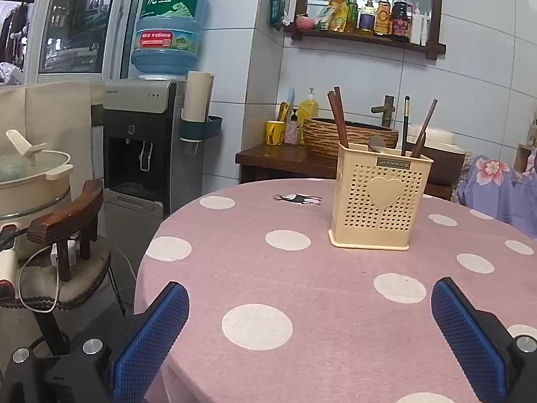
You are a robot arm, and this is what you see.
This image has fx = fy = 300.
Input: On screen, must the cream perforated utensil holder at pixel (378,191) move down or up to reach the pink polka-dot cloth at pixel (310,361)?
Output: down
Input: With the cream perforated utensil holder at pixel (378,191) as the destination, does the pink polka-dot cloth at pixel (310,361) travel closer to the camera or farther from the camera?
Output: farther
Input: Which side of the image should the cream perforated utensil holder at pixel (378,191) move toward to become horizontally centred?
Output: left
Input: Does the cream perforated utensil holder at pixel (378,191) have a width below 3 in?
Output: no
